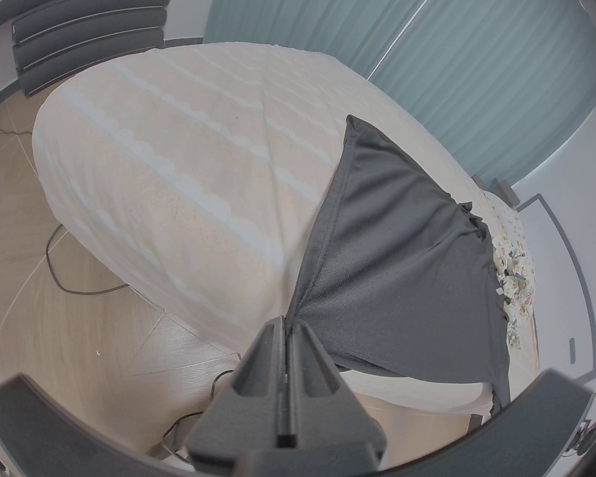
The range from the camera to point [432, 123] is 122.0 centimeters.
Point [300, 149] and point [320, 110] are 16.3 centimeters apart.
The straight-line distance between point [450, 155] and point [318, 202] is 140.2 centimeters.
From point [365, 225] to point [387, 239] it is 3.2 centimeters.
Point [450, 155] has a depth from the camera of 101.6 centimeters.
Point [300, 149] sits 21.3 centimeters from the camera.
